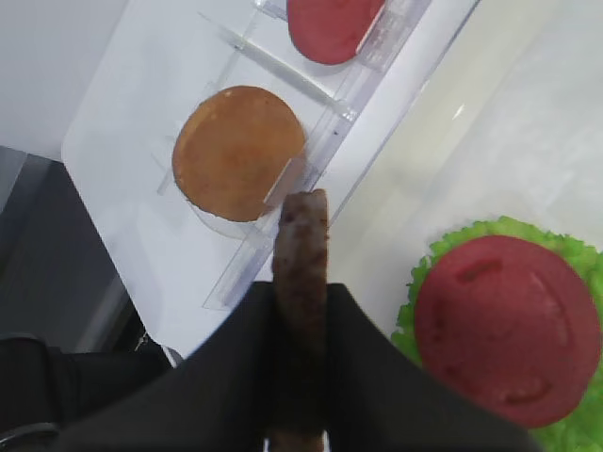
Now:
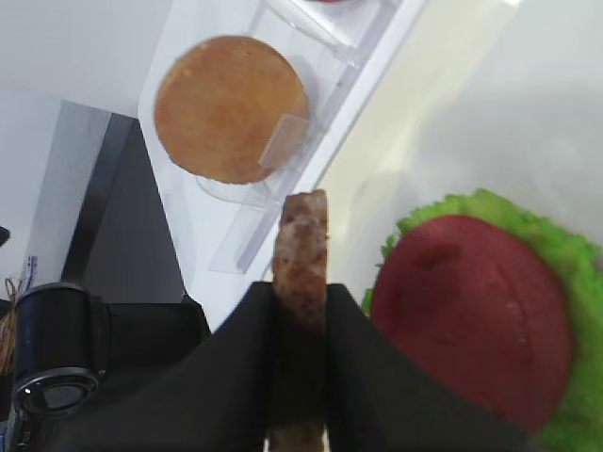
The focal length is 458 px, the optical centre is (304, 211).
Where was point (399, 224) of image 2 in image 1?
[431, 247]
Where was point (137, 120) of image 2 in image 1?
[59, 163]
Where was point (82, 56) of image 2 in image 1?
[7, 93]
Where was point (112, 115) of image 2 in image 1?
[29, 156]
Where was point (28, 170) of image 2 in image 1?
out of view
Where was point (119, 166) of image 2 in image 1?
[33, 210]
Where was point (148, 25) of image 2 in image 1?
[83, 68]
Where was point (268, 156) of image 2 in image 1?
[273, 196]
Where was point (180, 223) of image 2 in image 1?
[136, 266]
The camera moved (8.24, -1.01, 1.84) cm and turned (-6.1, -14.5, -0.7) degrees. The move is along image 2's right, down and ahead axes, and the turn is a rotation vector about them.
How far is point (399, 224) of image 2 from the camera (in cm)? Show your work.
Same point in image 1: (431, 247)
Lens distortion: small
Corrected for the turn = (431, 247) rotated by (6.1, 14.5, 0.7) degrees = (568, 202)
Disparity in x = 568 - 399 = 169 px
Pixels from centre = 568 - 304 = 264 px
Depth = (focal length · move right - pixels from centre · move ahead) / disparity = (458 · 8.24 - 264 · 1.84) / 169 = (3773.92 - 485.76) / 169 = 3288.16 / 169 = 19.5 cm
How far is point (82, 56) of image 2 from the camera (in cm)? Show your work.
Same point in image 1: (7, 93)
Lens distortion: small
Corrected for the turn = (7, 93) rotated by (6.1, 14.5, 0.7) degrees = (146, 54)
Disparity in x = 146 - 82 = 64 px
Pixels from centre = 146 - 304 = -158 px
Depth = (focal length · move right - pixels from centre · move ahead) / disparity = (458 · 8.24 - (-158) · 1.84) / 64 = (3773.92 - (-290.72)) / 64 = 4064.64 / 64 = 63.5 cm
